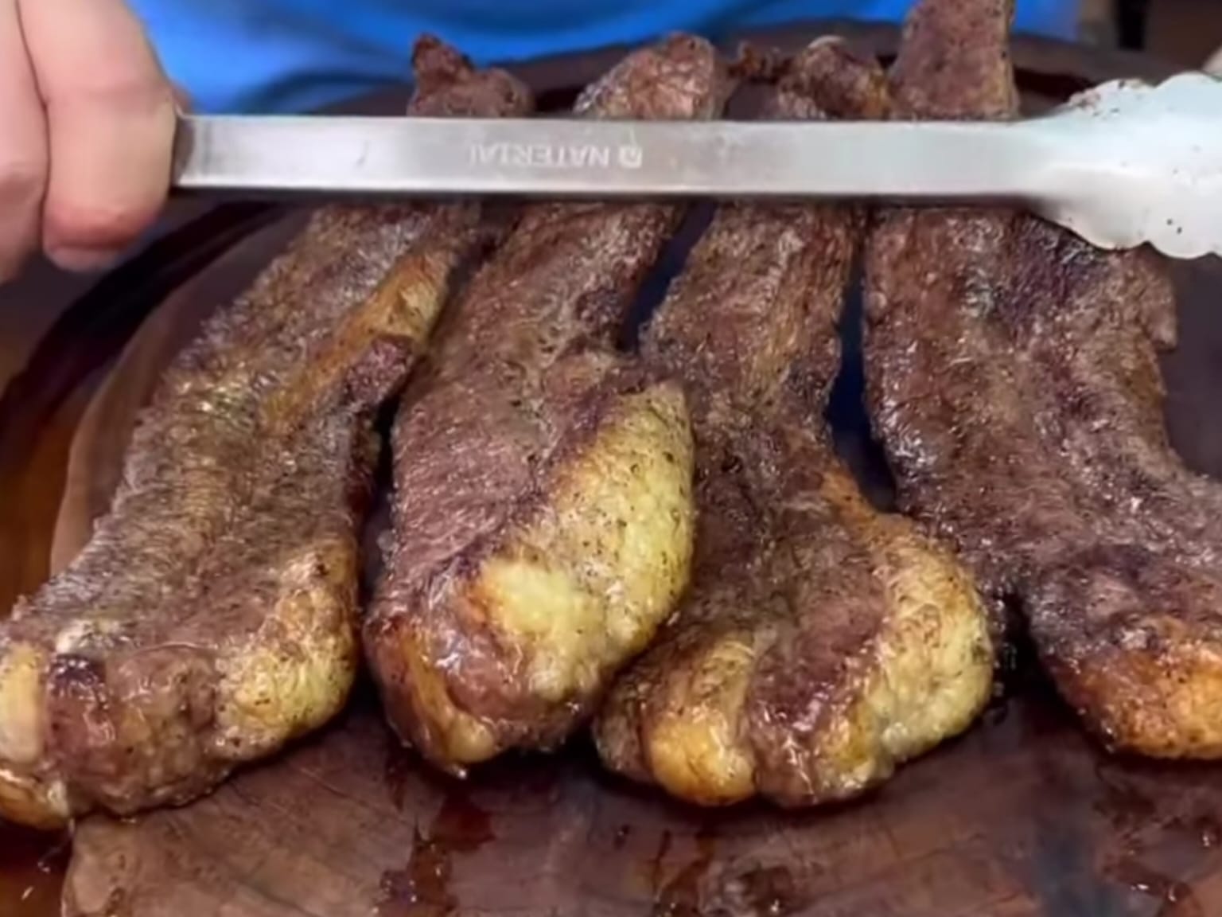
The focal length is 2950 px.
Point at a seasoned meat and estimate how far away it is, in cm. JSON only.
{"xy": [791, 529], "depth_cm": 73.9}
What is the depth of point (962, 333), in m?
0.798
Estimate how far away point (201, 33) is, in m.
0.953
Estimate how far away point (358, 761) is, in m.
0.723
